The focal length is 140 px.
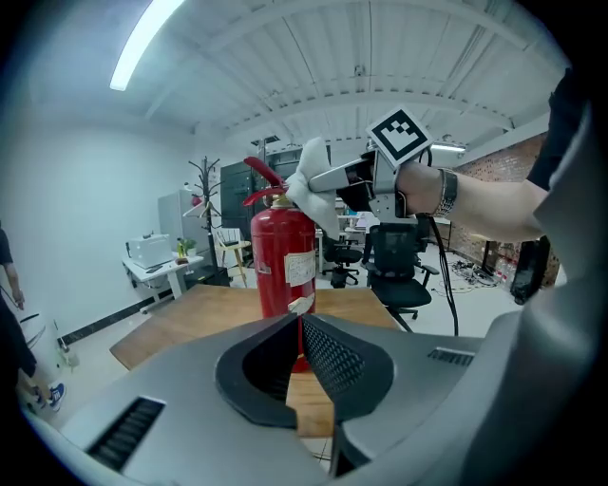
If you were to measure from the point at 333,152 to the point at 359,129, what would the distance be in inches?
34.19

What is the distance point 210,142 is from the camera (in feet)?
6.948

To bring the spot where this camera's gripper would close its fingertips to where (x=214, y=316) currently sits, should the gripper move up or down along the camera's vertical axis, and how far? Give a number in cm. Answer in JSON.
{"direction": "down", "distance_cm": 26.7}

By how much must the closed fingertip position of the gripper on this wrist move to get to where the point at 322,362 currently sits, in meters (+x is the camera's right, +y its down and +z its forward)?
(0.007, 0.026, -0.035)

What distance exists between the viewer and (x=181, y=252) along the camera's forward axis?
1.203 metres

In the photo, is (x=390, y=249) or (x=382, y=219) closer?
(x=382, y=219)

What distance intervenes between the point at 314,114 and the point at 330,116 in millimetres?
280

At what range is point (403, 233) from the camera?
1.330 metres

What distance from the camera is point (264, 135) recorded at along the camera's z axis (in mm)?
2522

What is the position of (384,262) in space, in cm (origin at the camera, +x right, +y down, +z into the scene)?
(89.1, 25.2, 136.5)

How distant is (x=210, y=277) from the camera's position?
1.482m

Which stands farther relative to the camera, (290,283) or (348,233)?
(348,233)

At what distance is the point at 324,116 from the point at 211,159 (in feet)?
7.152

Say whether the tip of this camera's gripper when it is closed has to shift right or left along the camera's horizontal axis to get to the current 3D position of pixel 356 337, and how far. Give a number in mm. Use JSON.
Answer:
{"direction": "right", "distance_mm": 23}

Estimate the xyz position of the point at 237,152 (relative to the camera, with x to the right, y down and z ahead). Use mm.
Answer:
(-1352, -1886, 2723)

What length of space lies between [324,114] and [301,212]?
110.60 inches

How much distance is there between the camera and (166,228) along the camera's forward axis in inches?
59.63

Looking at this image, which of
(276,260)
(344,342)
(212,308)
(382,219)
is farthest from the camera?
(212,308)

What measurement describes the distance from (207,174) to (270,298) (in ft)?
4.740

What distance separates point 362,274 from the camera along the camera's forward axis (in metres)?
2.376

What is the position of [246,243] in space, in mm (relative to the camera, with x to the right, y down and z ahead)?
(-820, 78, 2167)

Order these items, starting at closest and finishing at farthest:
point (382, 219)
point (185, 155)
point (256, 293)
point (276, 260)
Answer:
point (382, 219) < point (276, 260) < point (256, 293) < point (185, 155)

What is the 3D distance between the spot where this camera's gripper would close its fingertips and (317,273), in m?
2.527

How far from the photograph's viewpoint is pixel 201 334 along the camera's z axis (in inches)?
15.40

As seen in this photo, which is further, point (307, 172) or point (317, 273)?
point (317, 273)

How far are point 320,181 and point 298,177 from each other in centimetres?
4.1

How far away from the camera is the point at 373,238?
1.431 metres
